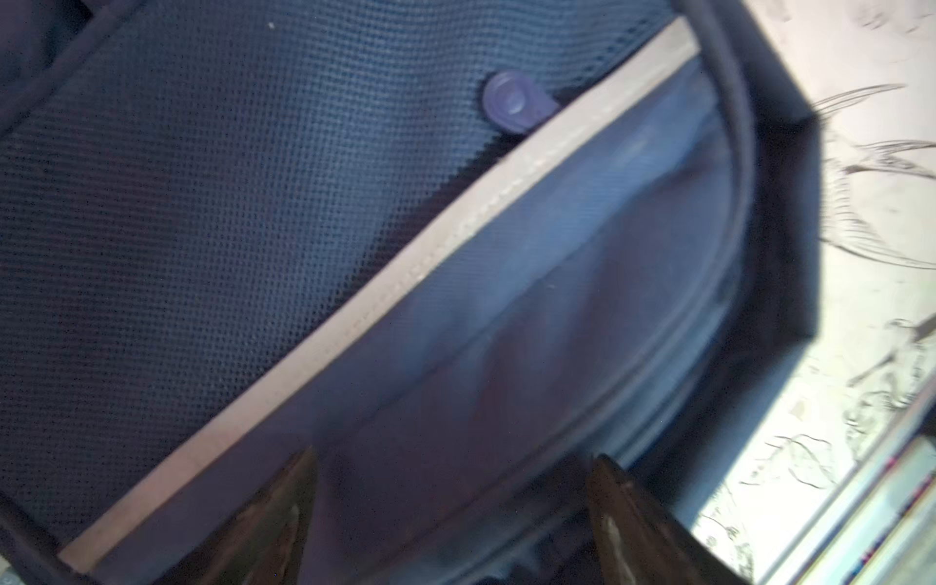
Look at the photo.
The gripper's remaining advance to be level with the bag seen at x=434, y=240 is 1.9 cm.
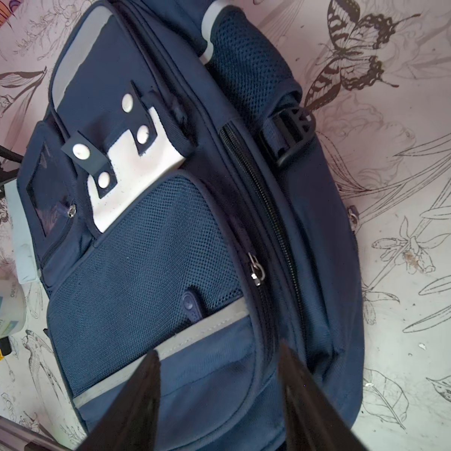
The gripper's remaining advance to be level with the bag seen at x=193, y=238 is 8.2 cm.
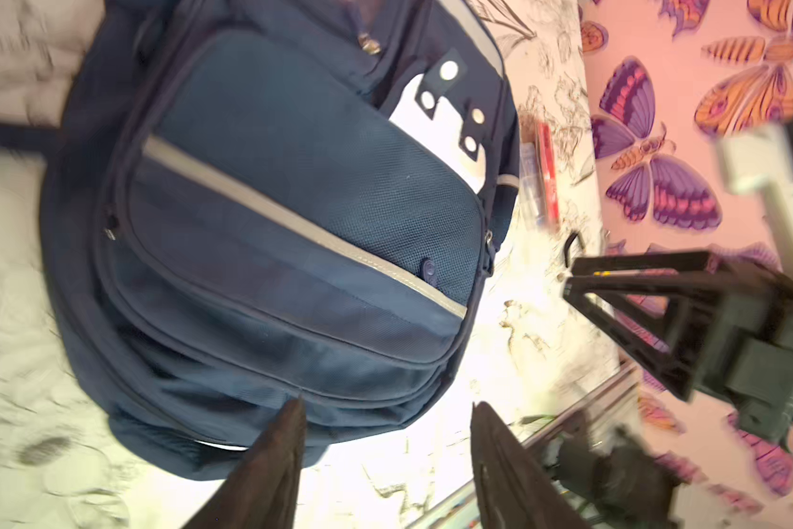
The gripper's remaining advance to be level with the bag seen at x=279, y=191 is 12.7 cm.
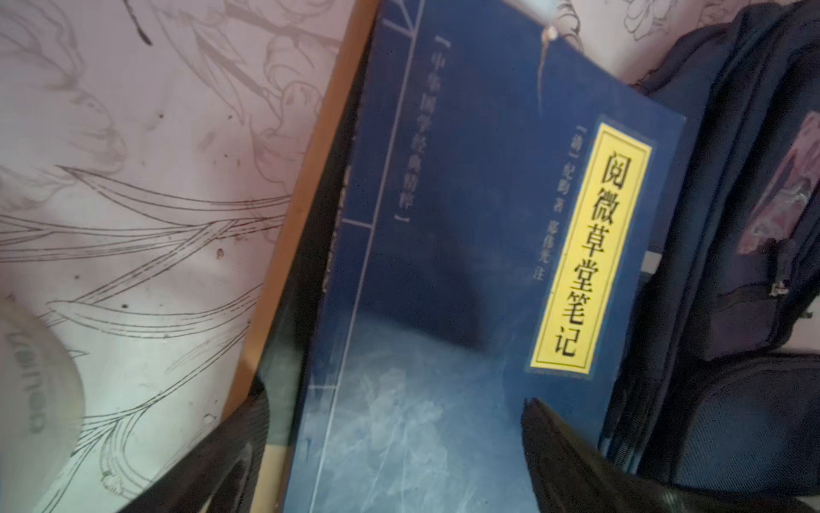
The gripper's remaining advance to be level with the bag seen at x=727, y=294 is 8.0 cm.
